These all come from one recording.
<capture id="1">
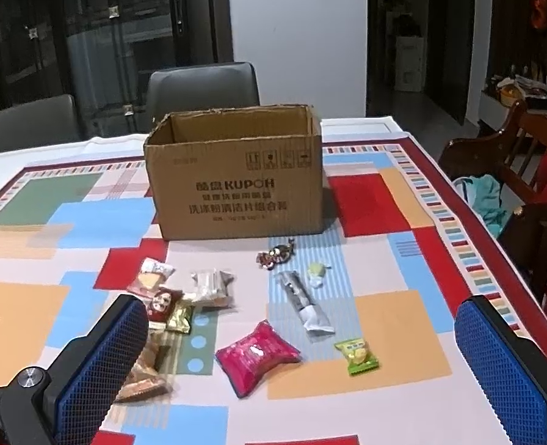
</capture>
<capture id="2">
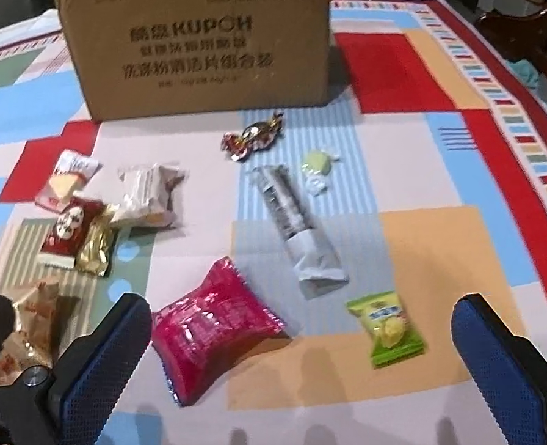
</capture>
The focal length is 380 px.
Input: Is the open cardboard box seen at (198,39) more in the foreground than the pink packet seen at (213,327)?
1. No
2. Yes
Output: 1. No
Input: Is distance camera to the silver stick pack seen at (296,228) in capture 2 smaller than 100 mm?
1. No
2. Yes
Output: 1. No
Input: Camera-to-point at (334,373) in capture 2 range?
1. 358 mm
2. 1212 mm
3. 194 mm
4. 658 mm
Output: 3. 194 mm
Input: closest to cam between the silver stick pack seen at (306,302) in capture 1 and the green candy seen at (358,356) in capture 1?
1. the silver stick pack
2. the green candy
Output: 2. the green candy
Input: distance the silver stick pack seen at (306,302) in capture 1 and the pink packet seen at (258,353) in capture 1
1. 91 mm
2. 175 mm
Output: 1. 91 mm
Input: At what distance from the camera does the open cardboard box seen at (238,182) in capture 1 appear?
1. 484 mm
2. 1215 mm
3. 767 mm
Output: 1. 484 mm
